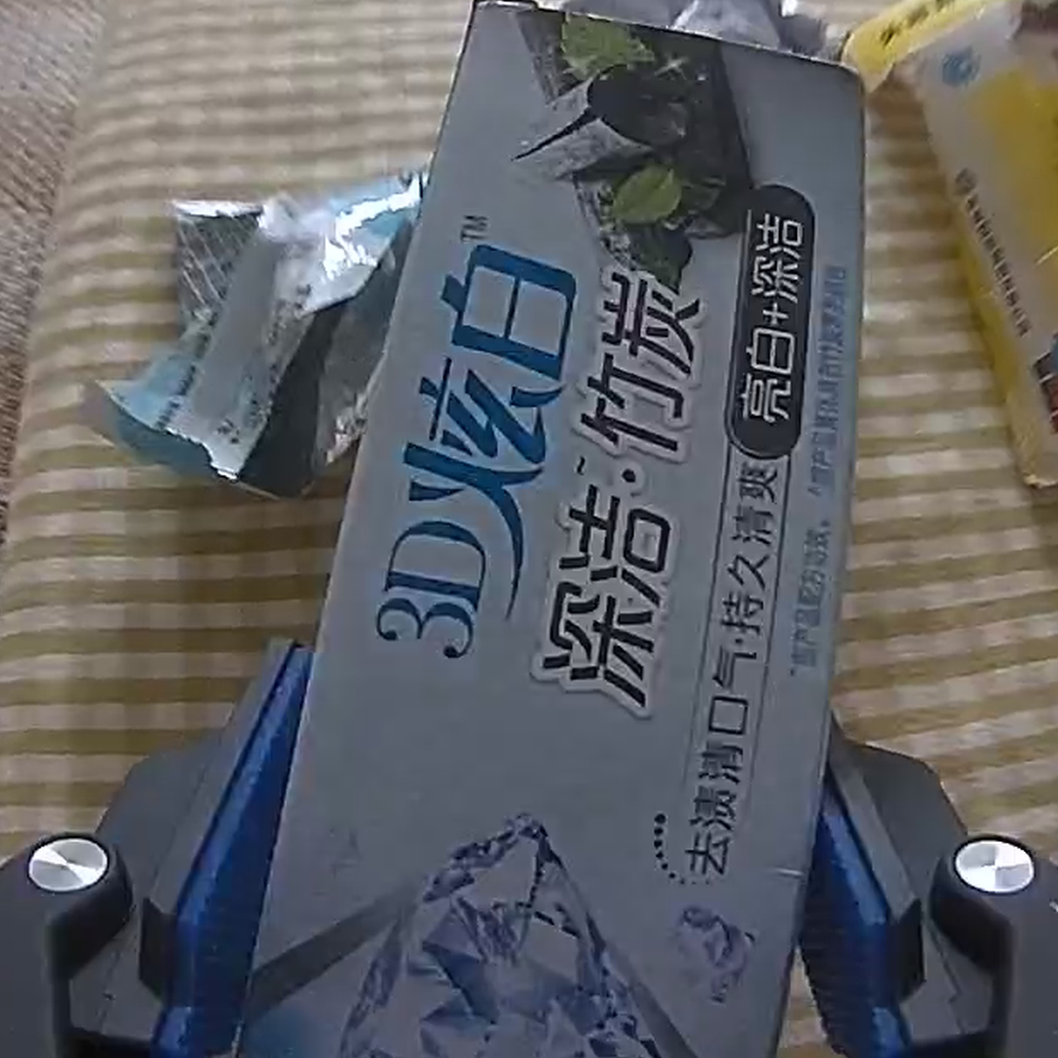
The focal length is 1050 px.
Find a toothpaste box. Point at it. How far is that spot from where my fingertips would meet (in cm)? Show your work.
Where the fingertips would meet: at (532, 683), depth ≈ 13.1 cm
Toothpaste box: at (517, 995), depth ≈ 7.8 cm
Ahead = object depth - fingertip depth = 7.8 - 13.1 = -5.3 cm
Right of the fingertips ≈ -0.1 cm
Down from the fingertips ≈ 1.4 cm
Straight-line distance = √(ahead² + right² + down²) = √((-5.3)² + (-0.1)² + 1.4²) = 5.5 cm
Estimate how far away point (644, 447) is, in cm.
9.7
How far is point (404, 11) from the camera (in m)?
0.278
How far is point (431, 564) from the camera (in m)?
0.092
